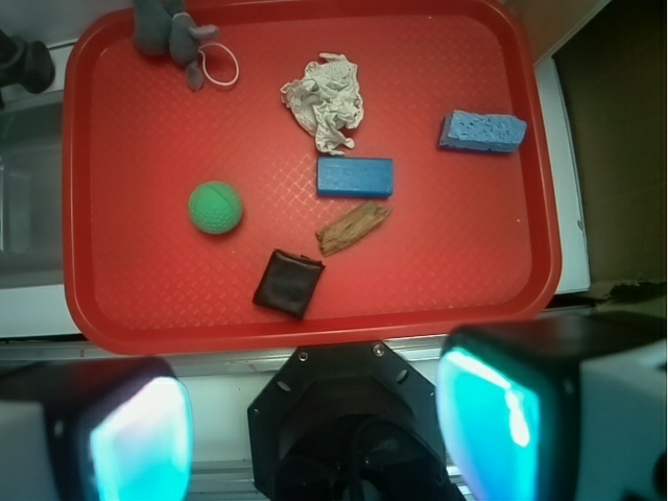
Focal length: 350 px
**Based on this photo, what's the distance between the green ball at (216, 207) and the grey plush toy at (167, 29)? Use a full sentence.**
A straight line from the green ball at (216, 207) to the grey plush toy at (167, 29) would be 16.4 centimeters long.

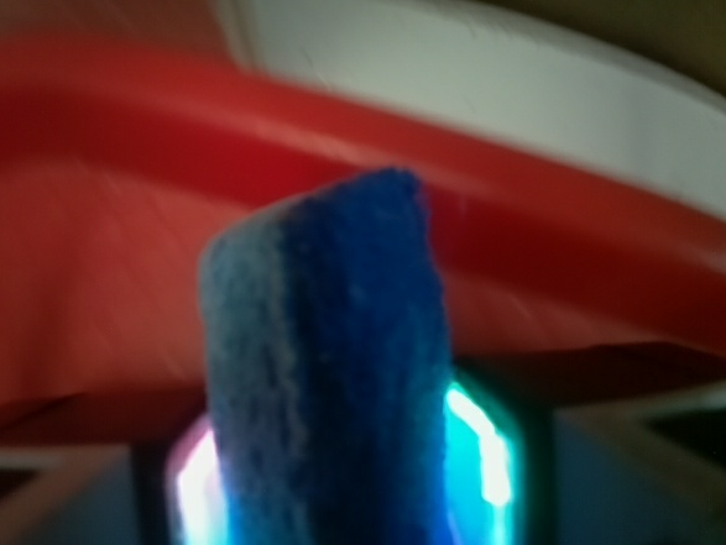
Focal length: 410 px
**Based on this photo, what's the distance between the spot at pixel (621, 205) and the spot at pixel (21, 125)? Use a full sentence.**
A straight line from the spot at pixel (621, 205) to the spot at pixel (21, 125) would be 9.5 centimeters long.

